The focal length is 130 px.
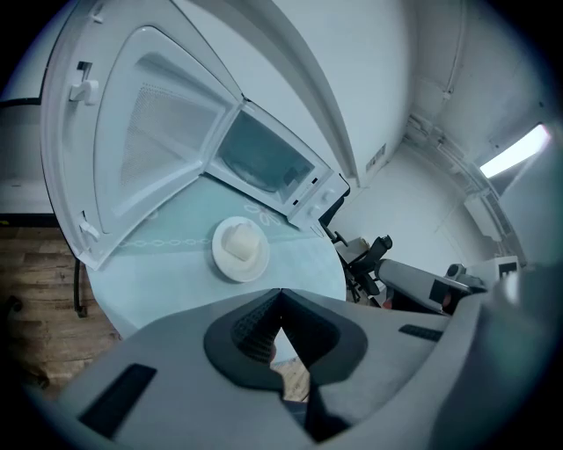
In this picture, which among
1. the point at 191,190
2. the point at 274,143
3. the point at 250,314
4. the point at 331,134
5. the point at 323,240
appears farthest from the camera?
the point at 331,134

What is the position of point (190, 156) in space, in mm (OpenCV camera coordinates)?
(-195, -149, 235)

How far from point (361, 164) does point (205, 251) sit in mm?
2204

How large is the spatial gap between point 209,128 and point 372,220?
9.685 ft

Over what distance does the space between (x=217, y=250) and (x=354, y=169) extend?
214.1 centimetres

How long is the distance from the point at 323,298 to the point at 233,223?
256mm

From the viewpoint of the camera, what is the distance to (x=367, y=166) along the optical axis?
1853mm

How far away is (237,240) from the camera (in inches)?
9.60

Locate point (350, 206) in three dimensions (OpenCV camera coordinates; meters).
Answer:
(1.494, -0.389, 2.650)

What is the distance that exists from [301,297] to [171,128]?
247mm

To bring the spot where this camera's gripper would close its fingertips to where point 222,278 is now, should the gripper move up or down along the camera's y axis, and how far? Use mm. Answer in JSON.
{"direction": "down", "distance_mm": 35}

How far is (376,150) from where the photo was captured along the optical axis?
1637 mm

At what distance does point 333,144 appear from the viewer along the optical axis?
126.7cm

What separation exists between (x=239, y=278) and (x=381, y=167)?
3.333 m

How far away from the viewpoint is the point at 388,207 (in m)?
2.231

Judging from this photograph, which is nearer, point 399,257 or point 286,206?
point 286,206

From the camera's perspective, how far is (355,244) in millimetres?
2519

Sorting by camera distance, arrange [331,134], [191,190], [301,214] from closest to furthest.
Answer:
[191,190] < [301,214] < [331,134]

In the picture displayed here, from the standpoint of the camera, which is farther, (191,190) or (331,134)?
(331,134)

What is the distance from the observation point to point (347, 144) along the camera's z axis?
1.227 m

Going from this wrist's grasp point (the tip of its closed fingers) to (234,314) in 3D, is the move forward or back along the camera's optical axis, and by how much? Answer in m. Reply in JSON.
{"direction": "back", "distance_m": 0.045}

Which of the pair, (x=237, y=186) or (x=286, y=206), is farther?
(x=286, y=206)

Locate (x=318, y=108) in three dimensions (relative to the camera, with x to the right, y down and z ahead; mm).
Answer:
(293, -925, 832)

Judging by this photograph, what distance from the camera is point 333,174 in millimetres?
401

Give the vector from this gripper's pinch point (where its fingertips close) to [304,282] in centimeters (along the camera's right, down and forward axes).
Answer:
(5.4, 9.7, 21.8)

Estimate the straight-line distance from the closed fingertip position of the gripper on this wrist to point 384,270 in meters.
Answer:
0.103

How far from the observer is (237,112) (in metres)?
0.274
